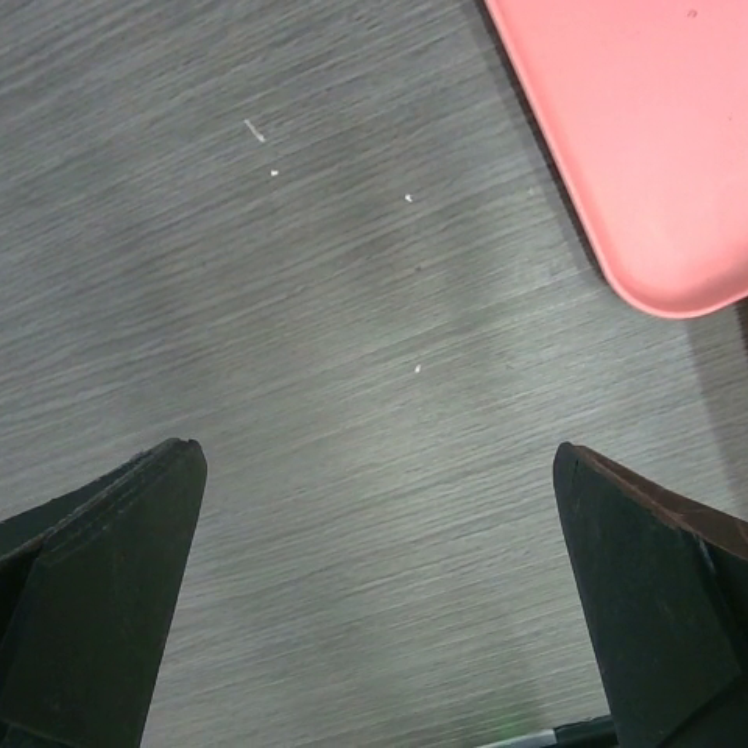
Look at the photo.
**Question:** In gripper-forward terms, how far away is the tray located at (655, 94) from the tips (cm)?
**Answer:** 14.6 cm

**Question:** What lateral offset separates the tray located at (655, 94) from the gripper's fingertips (cm)?
**Answer:** 10.4 cm to the right

